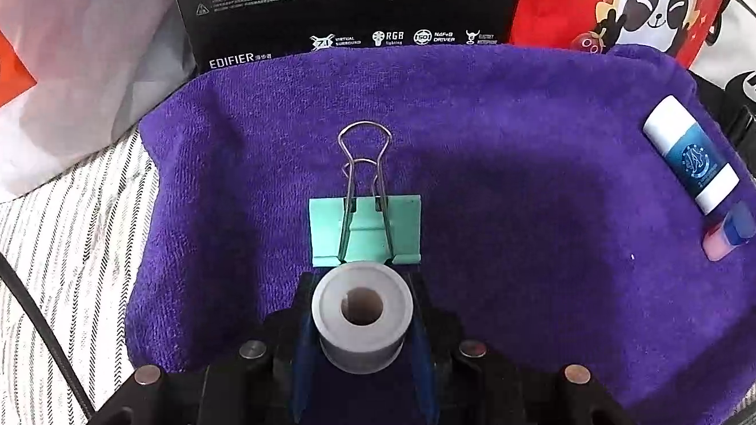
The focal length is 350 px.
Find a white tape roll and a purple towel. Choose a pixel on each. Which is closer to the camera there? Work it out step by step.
White tape roll: at (361, 303), depth ≈ 10.1 cm
Purple towel: at (561, 233), depth ≈ 14.1 cm
Depths: 10.1 < 14.1
Closer to the camera: white tape roll
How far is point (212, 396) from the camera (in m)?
0.060
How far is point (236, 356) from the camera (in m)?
0.076
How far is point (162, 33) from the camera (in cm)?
17.2
